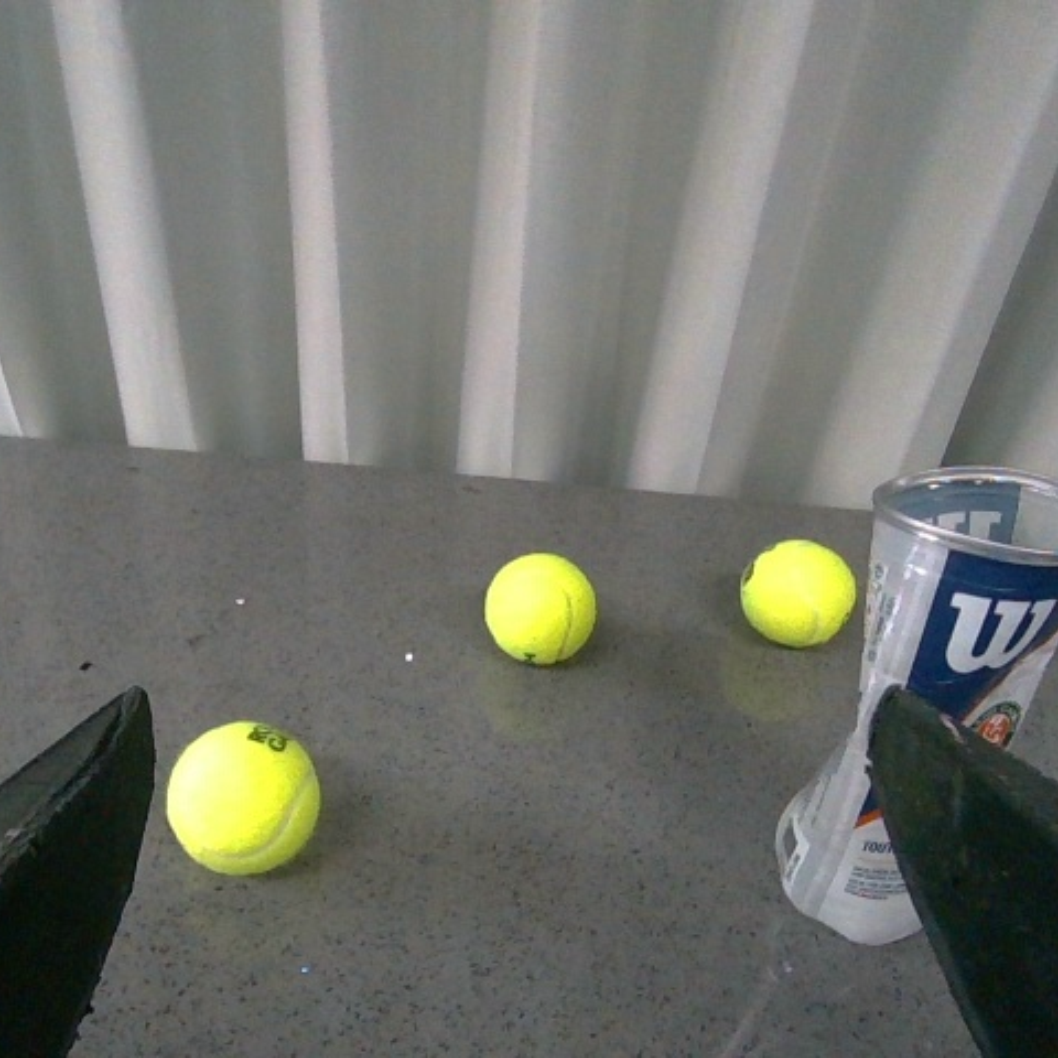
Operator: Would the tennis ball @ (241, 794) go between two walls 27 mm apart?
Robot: nope
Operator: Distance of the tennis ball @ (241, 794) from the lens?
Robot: 14.5 in
